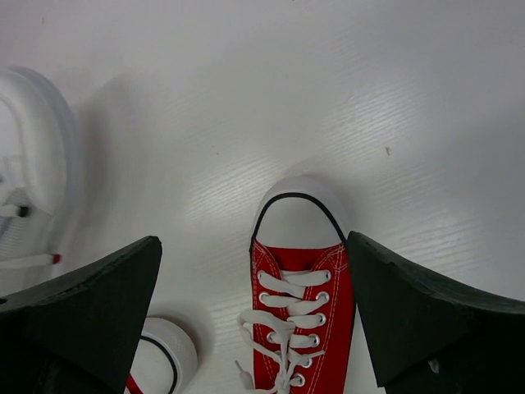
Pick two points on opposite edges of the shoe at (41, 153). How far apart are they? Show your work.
True size ≈ 15.7 cm
Edges: (41, 75), (41, 264)
Size in pixels = 264 − 75 = 189 px
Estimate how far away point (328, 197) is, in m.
0.24
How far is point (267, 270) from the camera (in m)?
0.25
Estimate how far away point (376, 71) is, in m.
0.26
